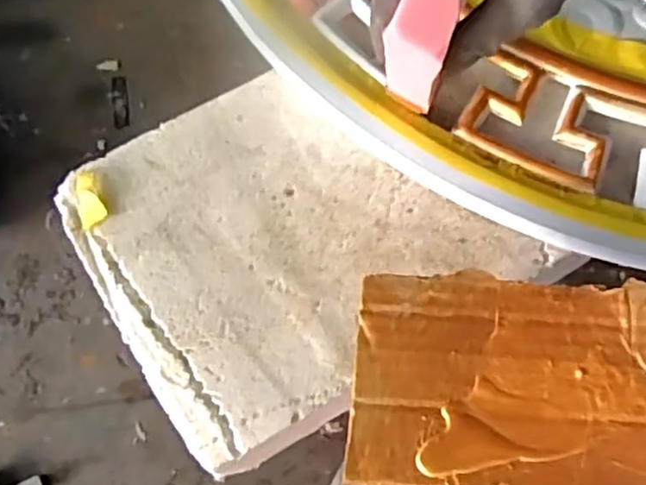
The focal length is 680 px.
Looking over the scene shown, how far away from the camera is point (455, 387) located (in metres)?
0.316

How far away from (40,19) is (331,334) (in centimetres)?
142.3

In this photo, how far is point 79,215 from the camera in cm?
43.1

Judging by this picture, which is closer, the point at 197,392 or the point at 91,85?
the point at 197,392

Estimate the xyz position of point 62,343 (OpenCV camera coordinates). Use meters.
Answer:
(-0.487, 0.192, 1.347)

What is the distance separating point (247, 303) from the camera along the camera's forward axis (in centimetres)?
40.4

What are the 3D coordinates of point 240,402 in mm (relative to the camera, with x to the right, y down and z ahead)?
(-46, 91, 389)

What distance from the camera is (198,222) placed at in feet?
1.382

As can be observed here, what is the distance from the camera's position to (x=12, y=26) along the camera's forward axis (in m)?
1.592

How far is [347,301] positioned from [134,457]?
3.257 ft

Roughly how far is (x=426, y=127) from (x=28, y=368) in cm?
114.4

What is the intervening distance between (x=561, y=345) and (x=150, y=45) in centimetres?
140.7

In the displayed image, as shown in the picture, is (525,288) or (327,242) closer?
(525,288)

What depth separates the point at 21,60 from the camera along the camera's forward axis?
1.574 meters

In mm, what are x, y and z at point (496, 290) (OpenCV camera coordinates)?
(86, 24, 329)

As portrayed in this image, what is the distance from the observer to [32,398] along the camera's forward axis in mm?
1311

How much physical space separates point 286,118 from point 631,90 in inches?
8.57

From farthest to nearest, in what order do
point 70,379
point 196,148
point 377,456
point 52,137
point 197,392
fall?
point 52,137, point 70,379, point 196,148, point 197,392, point 377,456

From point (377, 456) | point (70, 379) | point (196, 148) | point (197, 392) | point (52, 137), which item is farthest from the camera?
point (52, 137)

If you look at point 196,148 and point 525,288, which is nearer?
point 525,288

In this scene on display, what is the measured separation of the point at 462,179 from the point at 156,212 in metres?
0.185

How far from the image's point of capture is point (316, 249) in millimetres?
410

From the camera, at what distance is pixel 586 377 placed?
307mm
